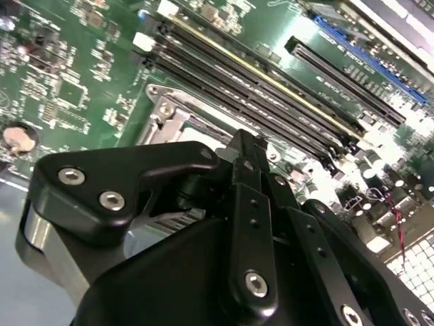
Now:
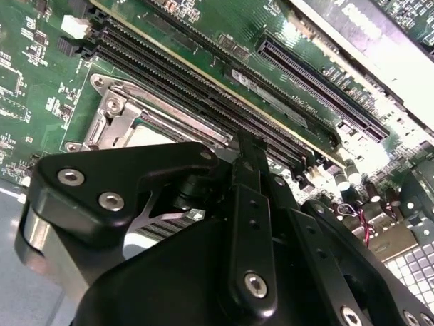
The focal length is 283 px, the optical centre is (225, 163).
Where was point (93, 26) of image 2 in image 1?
[158, 40]
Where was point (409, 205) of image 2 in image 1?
[430, 188]
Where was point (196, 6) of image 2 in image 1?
[238, 22]
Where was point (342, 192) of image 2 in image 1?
[368, 180]
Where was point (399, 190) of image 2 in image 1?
[419, 175]
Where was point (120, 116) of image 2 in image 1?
[171, 120]
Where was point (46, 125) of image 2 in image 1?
[102, 135]
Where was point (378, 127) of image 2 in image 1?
[396, 113]
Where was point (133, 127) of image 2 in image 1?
[181, 130]
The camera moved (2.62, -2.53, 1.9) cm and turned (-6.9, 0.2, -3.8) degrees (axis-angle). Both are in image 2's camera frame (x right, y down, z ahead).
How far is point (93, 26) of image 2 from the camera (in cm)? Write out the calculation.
Same point in image 1: (158, 40)
Lens distortion: small
With the camera's turn undone = (158, 40) rotated by (6.9, -0.2, 3.8) degrees = (163, -8)
Disparity in x = 163 - 93 = 70 px
Pixels from centre = 163 - 225 = -62 px
Depth = (focal length · move right - pixels from centre · move ahead) / disparity = (283 · 2.62 - (-62) · 1.9) / 70 = (741.46 - (-117.8)) / 70 = 859.26 / 70 = 12.3 cm
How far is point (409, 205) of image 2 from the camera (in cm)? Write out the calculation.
Same point in image 1: (430, 188)
Lens distortion: small
With the camera's turn undone = (430, 188) rotated by (6.9, -0.2, 3.8) degrees = (426, 167)
Disparity in y = 167 - 205 = -38 px
Pixels from centre = 167 - 163 = 4 px
Depth = (focal length · move down - pixels from centre · move ahead) / disparity = (283 · (-2.53) - 4 · 1.9) / (-38) = (-715.99 - 7.6) / (-38) = -723.59 / (-38) = 19.0 cm
